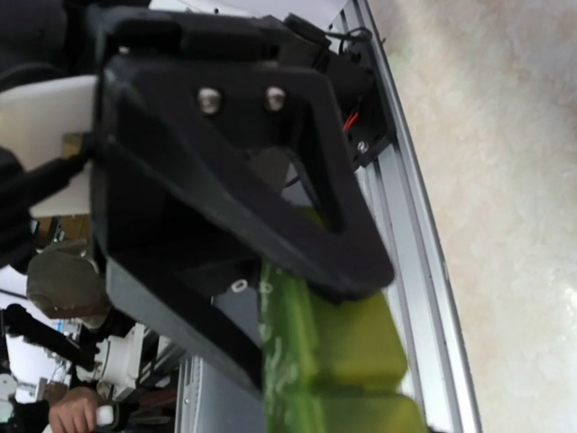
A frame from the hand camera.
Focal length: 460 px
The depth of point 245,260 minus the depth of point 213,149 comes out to 57 millimetres.
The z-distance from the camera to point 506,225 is 294 millimetres.
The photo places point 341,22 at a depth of 648 millimetres.
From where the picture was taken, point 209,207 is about 104 millimetres away.
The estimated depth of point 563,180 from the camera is 263 millimetres.
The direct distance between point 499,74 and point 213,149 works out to 316 millimetres.
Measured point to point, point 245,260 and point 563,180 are 219 millimetres apart.
